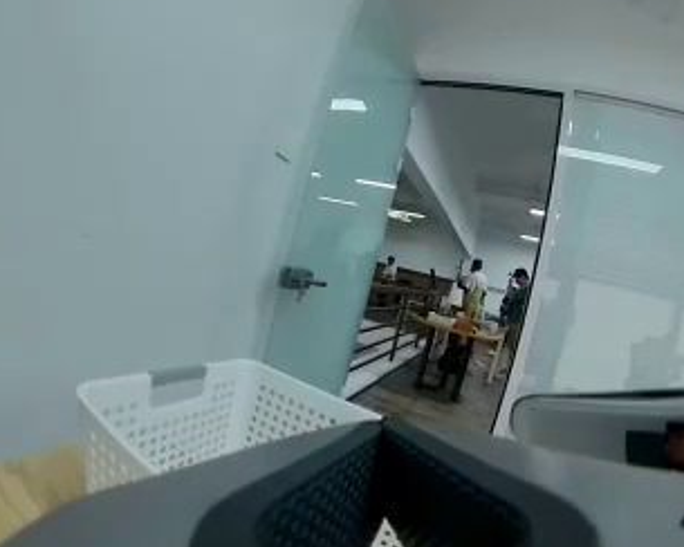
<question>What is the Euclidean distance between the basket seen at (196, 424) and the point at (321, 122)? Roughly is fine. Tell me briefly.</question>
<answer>Somewhere around 4 feet.</answer>
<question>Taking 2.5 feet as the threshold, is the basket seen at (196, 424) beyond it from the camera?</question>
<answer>No</answer>
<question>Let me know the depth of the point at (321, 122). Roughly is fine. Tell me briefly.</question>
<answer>Around 4 feet.</answer>
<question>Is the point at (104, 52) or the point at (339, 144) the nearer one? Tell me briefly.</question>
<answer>The point at (104, 52), it seems.</answer>
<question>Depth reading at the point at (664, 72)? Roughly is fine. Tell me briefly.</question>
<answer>It's 4 feet away.</answer>
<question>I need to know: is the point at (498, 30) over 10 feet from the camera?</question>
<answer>No</answer>
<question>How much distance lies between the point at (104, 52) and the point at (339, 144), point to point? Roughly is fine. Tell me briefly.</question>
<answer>Around 3 feet.</answer>
